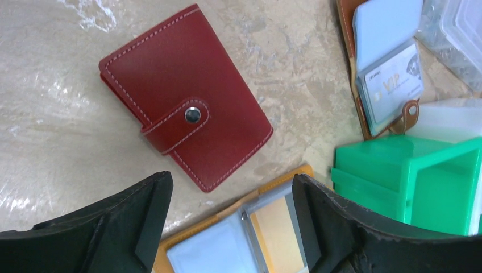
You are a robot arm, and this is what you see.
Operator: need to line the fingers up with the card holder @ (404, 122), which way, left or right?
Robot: right
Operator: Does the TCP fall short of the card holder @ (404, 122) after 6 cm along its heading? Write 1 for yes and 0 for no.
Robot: 1
